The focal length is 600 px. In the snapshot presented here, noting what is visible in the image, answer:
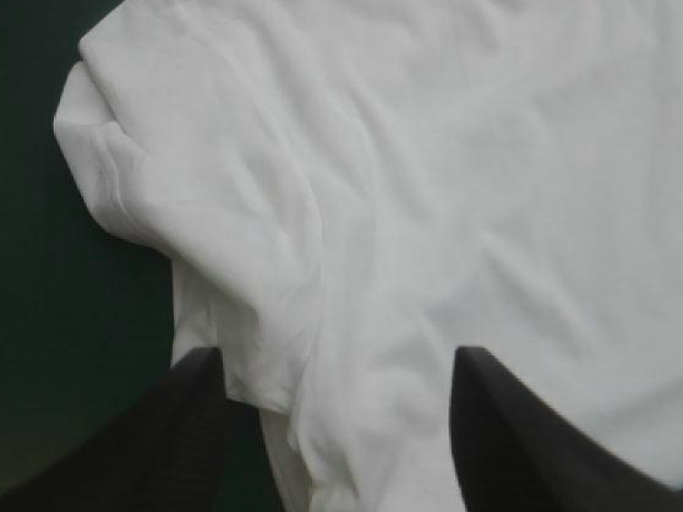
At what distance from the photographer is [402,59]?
0.296 m

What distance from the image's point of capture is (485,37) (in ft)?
0.996

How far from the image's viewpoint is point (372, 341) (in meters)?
0.260

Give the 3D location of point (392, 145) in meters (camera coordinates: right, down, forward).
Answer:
(0.024, -0.053, 0.285)

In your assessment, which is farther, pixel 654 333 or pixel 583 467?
pixel 654 333

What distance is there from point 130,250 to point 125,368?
2.00 inches

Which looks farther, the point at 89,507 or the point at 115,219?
the point at 115,219

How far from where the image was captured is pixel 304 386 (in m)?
0.237

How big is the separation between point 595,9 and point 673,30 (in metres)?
0.043

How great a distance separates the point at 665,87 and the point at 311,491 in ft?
0.847

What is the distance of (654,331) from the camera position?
280 mm

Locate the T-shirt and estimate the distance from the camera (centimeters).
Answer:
(466, 188), 28.5 centimeters

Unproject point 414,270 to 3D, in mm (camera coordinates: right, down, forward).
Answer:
(33, 6, 273)

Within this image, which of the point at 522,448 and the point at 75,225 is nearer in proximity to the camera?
the point at 522,448

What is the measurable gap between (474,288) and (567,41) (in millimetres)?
140

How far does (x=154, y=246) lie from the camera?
10.24 inches

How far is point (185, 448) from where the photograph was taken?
93 mm

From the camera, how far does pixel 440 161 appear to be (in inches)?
11.29
